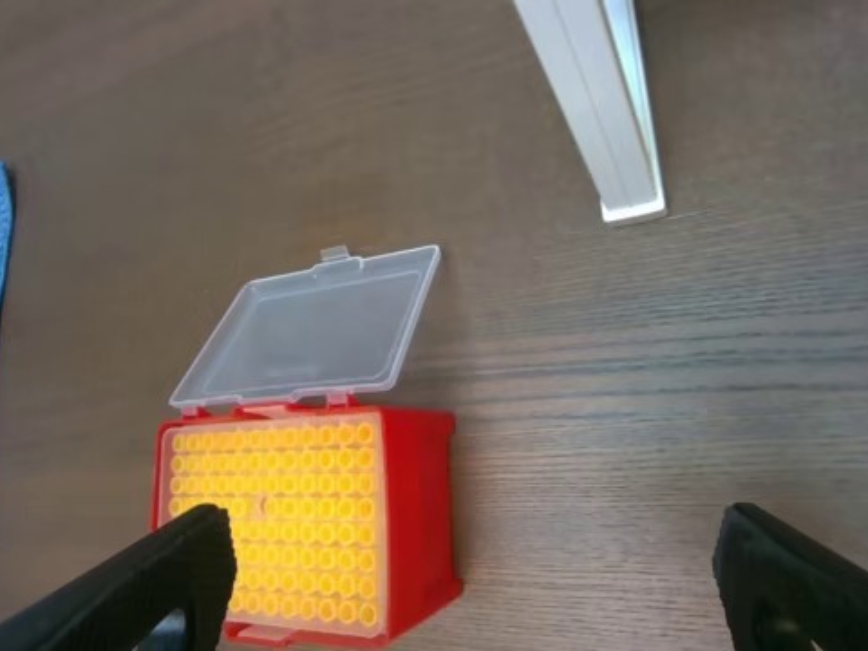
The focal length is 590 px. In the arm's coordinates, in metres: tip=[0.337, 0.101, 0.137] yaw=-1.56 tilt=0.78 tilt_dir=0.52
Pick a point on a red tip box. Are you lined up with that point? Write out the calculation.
Red tip box: at (288, 541)
Where the gripper would land if lowered vertically: (643, 468)
Gap right in the picture ≈ -0.125 m
Gap up in the picture ≈ -0.032 m
Picture right, in the arm's axes = (cos(yaw), sin(yaw)) = (cos(-1.56), sin(-1.56)) = (0.011, -1.000)
Picture up, in the arm's axes = (-sin(yaw), cos(yaw)) = (1.000, 0.011)
Move = gap right × picture right + gap up × picture up = -0.125 × (0.011, -1.000) + (-0.032) × (1.000, 0.011) = (-0.033, 0.125) m
Goal = tip + move = (0.337, 0.101) + (-0.033, 0.125) = (0.304, 0.226) m
Distance to move = √((-0.033)² + 0.125²) = 0.129 m
Lined up (within 0.02 m)? 0.129 ≥ 0.02, so no
